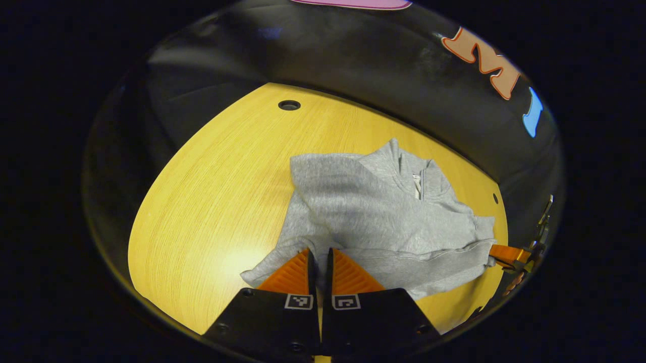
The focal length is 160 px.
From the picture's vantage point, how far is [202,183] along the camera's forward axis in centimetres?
20.5

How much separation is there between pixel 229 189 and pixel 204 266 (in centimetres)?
13.7

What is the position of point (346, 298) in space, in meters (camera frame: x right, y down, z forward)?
(0.012, 0.067, 0.063)

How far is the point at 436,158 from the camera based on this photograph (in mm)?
361

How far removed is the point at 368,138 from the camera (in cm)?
32.9

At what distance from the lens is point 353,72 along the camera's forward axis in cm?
27.1

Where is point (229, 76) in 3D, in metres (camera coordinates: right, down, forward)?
(-0.248, -0.322, 0.281)

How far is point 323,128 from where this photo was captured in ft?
1.049

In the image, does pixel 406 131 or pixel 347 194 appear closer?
pixel 347 194

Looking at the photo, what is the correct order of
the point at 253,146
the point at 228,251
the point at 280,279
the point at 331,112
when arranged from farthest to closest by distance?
the point at 331,112 > the point at 253,146 > the point at 228,251 > the point at 280,279

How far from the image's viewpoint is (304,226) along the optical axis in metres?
0.183

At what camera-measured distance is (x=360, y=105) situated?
1.325 feet

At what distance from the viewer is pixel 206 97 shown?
303mm

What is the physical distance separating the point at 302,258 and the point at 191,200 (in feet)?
0.654

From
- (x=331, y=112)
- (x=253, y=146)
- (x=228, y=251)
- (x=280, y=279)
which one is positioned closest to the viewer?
(x=280, y=279)

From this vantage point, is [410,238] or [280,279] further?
[410,238]

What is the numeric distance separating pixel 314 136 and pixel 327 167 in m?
0.132

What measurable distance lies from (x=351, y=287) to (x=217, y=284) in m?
0.182

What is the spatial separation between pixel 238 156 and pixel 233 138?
0.053 metres

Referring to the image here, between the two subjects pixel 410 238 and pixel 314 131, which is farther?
pixel 314 131

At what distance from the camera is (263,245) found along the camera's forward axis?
18.1 centimetres

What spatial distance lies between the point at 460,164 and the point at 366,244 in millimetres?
478

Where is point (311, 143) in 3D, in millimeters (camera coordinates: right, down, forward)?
(-22, -84, 290)
